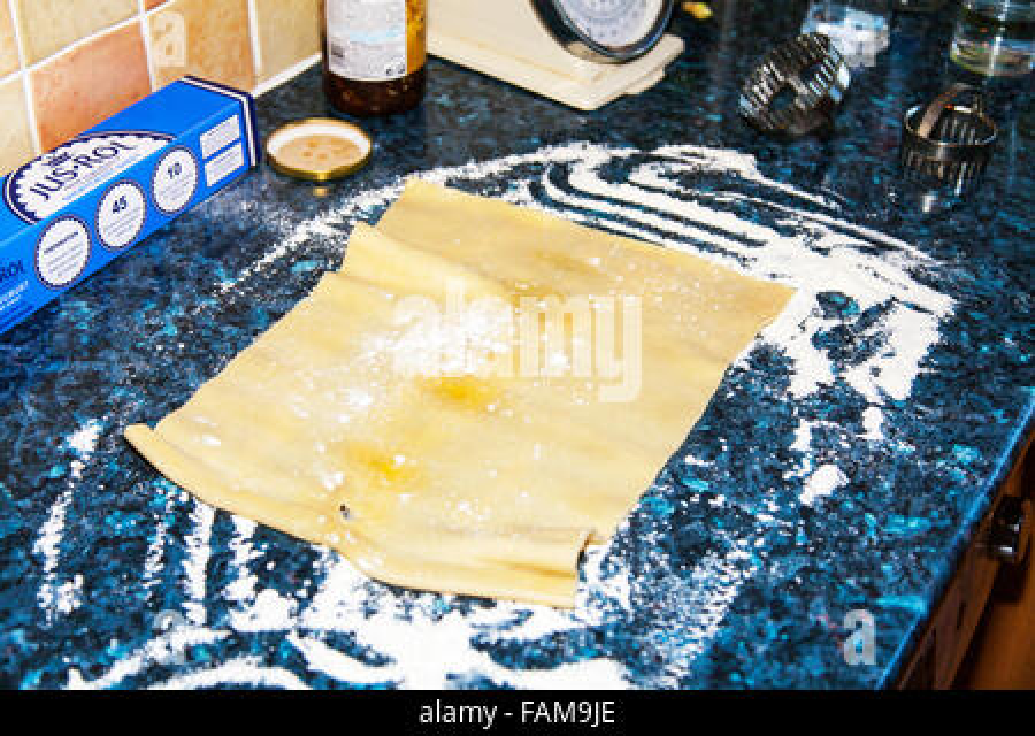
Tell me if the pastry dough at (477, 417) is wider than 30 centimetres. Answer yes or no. no
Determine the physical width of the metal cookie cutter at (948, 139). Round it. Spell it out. six centimetres
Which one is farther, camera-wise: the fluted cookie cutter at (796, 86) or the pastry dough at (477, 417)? the fluted cookie cutter
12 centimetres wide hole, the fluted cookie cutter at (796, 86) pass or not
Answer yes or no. yes
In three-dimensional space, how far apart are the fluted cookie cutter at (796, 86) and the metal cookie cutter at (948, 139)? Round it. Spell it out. eleven centimetres
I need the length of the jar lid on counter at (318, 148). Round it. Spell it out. seven centimetres
